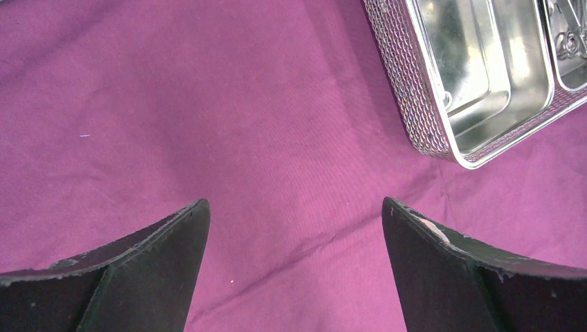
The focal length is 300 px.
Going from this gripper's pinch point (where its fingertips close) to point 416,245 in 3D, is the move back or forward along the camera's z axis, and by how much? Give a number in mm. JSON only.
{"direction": "back", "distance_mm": 45}

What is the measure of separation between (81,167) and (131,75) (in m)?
0.09

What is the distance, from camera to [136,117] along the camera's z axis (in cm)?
24.7

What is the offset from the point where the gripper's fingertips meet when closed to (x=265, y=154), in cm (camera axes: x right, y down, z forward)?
(-2.9, -3.0, 13.6)

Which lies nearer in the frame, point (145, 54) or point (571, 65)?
point (145, 54)

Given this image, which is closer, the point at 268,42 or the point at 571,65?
the point at 268,42

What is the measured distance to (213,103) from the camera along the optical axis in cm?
26.5

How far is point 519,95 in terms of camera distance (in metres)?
0.35

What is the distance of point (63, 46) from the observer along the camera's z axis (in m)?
0.23

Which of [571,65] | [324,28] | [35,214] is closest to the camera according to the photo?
[35,214]

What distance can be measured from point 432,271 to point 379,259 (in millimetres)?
262

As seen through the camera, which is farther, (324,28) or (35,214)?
(324,28)

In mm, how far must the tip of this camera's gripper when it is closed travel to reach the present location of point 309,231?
166

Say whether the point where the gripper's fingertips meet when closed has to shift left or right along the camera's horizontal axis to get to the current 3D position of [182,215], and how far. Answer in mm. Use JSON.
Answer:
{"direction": "left", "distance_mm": 43}

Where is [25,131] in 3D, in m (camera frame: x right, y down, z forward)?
(-0.208, -0.027, 0.226)

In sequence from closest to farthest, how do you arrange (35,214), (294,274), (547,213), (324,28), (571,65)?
(35,214), (324,28), (294,274), (571,65), (547,213)

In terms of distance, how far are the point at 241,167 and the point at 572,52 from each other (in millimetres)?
450

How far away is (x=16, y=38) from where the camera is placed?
8.56 inches

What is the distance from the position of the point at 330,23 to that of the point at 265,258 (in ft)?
0.78

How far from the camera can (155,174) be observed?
10.13 inches

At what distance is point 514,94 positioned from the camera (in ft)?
1.17

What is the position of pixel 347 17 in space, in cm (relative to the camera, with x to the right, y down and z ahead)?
(4.9, -14.7, 29.4)

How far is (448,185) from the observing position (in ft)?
1.17

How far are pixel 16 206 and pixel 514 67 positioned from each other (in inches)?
19.99

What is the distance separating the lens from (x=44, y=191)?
0.23m

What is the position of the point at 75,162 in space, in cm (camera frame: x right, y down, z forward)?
(-17.9, -0.3, 23.8)

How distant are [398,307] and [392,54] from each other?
28.5cm
